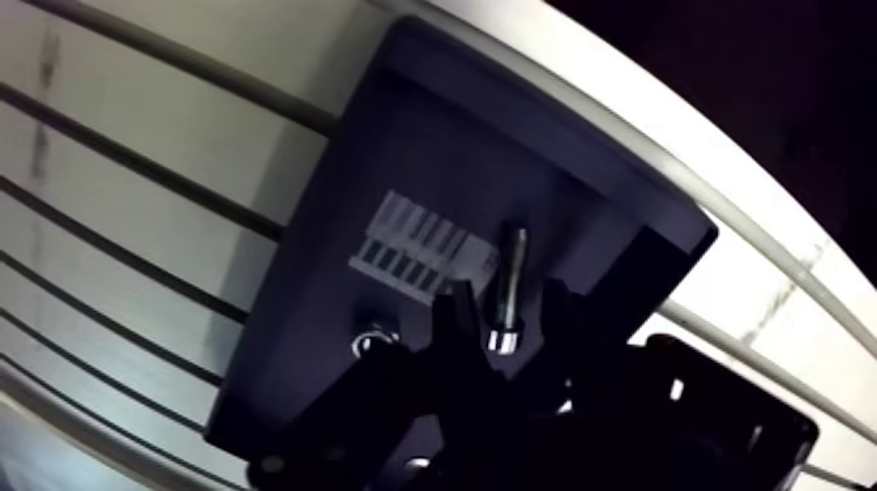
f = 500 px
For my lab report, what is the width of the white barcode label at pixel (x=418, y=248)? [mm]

50 millimetres

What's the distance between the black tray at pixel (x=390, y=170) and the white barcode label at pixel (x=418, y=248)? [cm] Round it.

3 centimetres

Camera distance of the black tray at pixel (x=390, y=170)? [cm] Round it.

17 centimetres

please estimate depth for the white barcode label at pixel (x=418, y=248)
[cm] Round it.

19 centimetres

